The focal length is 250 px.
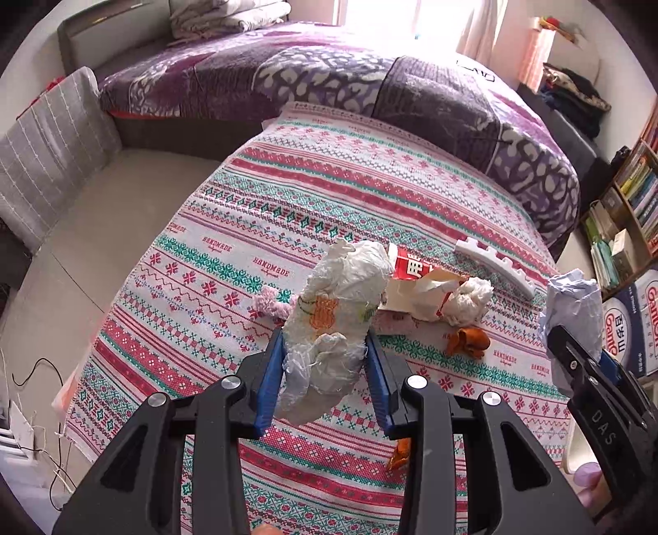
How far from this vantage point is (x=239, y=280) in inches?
9.74

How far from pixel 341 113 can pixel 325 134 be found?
0.293ft

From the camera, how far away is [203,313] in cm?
22.8

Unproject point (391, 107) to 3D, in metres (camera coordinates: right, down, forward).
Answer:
(0.132, -0.325, 0.409)

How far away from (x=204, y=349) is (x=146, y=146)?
3.392 ft

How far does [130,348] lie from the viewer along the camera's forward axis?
19.8cm

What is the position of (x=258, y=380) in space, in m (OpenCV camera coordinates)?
(-0.022, 0.036, 0.078)

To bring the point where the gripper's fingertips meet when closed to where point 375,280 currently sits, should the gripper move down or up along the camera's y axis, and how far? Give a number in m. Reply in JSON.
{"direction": "up", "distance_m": 0.032}

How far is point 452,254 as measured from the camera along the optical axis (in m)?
0.28

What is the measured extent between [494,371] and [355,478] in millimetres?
181

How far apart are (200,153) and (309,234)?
0.67 meters

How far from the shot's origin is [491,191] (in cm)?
35.7

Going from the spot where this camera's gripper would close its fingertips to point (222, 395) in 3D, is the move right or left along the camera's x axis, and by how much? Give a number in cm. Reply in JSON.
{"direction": "left", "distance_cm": 3.2}

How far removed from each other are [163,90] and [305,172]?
653 mm

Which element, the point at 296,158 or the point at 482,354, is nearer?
the point at 482,354

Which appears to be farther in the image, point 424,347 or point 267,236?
point 267,236

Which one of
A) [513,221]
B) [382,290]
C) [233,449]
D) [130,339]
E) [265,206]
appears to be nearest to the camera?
[233,449]

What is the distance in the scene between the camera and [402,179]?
1.073 feet

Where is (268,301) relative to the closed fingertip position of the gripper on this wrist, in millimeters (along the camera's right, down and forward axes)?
(-50, -9, 93)

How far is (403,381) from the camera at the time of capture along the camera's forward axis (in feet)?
0.25

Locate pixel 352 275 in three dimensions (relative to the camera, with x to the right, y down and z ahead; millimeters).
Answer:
(11, 1, 99)

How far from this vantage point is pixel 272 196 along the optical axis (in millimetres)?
302

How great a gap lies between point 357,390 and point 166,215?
70.8 centimetres

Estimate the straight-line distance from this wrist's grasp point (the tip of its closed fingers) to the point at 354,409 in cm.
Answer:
11.0

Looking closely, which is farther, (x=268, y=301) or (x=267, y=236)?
(x=267, y=236)

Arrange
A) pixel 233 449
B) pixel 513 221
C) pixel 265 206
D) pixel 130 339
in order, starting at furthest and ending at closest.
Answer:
pixel 513 221
pixel 265 206
pixel 130 339
pixel 233 449

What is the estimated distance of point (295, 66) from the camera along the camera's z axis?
1.375 ft
